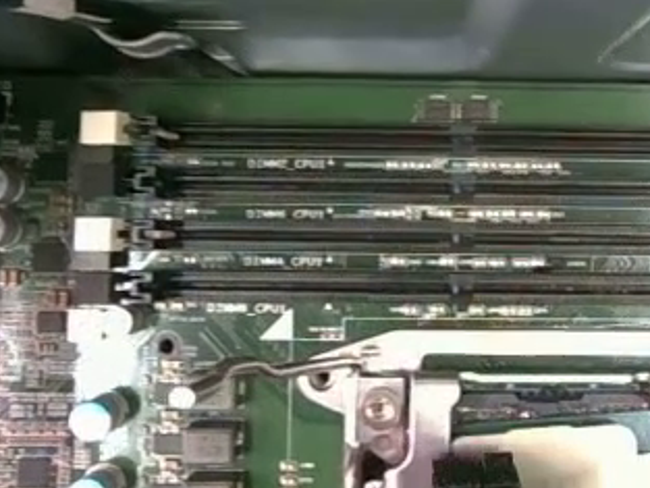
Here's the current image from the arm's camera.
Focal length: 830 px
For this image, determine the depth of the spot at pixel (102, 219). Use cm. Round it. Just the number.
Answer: 16
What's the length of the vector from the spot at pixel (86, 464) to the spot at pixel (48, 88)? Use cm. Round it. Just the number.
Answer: 8
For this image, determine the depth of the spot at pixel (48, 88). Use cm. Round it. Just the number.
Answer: 18
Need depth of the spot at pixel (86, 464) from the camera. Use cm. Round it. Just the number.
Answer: 18
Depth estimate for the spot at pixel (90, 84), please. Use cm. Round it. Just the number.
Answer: 18
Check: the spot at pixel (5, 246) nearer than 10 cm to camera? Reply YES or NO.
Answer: NO
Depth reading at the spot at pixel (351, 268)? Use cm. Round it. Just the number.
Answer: 17
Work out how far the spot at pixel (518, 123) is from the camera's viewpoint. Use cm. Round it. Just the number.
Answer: 17
